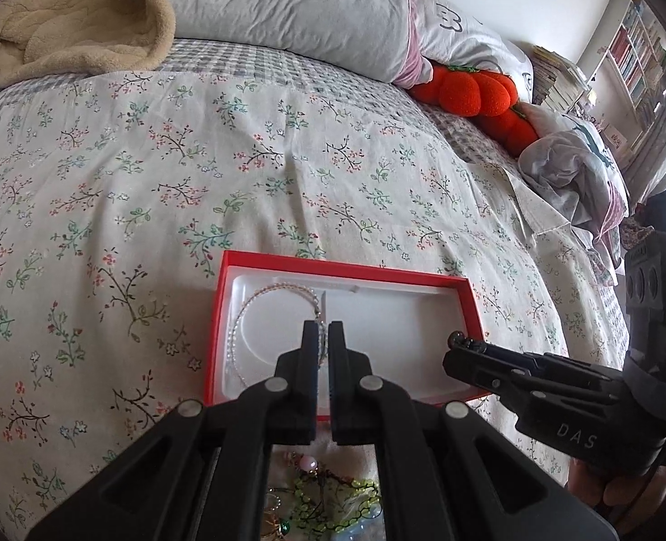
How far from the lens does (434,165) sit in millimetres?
397

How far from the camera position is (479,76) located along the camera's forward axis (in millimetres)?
560

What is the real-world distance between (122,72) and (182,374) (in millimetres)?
369

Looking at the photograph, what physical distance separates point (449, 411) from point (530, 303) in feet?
1.214

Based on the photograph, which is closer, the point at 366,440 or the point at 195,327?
the point at 366,440

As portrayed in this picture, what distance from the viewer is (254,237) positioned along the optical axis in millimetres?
223

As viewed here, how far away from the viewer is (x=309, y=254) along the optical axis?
0.230 metres

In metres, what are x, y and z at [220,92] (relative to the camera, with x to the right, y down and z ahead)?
(-0.138, -0.221, 0.274)

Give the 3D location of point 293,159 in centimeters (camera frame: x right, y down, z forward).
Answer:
(-4.5, -13.0, 30.6)

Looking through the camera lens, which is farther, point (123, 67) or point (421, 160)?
point (421, 160)

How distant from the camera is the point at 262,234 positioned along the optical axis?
0.741ft

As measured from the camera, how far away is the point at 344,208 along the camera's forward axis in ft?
0.936

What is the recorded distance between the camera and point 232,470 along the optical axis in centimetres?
4.4

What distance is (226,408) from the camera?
69mm

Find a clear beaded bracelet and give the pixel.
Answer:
(261,313)

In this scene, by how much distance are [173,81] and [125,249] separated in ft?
0.790

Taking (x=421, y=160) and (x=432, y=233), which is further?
(x=421, y=160)

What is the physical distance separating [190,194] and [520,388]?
0.291 meters
